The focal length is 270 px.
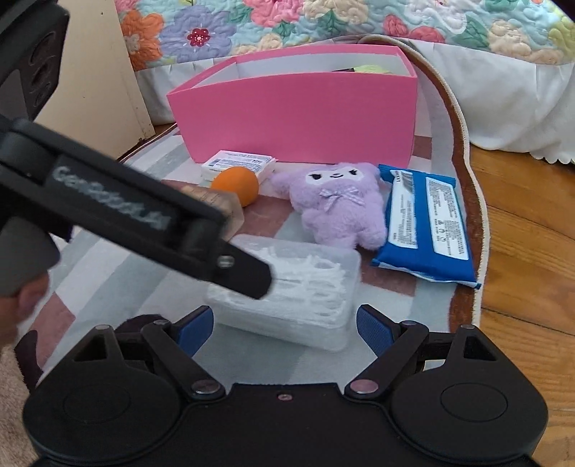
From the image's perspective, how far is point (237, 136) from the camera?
0.299 metres

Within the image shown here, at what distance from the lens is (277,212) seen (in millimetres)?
252

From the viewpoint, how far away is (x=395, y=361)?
6.6cm

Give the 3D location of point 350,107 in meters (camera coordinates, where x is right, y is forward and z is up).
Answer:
(0.058, 0.229, 0.134)

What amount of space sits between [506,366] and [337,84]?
9.79 inches

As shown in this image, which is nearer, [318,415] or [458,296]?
[318,415]

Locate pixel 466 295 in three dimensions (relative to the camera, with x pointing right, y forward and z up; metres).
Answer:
(0.126, 0.160, -0.035)

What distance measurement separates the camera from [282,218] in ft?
0.806

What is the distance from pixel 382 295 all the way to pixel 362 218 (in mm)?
56

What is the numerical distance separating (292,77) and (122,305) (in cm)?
27.0

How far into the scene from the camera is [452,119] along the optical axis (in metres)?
0.311

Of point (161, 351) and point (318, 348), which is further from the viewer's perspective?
point (318, 348)

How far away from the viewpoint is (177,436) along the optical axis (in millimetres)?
39

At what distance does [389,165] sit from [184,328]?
246 mm

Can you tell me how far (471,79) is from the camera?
9.87 inches

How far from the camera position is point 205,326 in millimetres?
110

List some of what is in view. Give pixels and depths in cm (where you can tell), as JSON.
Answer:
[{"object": "orange sponge", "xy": [239, 183], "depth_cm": 23.7}, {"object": "pink box", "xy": [298, 115], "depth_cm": 25.6}, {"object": "blue wipes pack", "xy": [427, 222]}, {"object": "white packet", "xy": [237, 163]}, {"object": "purple plush toy", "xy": [341, 208], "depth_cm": 19.1}]
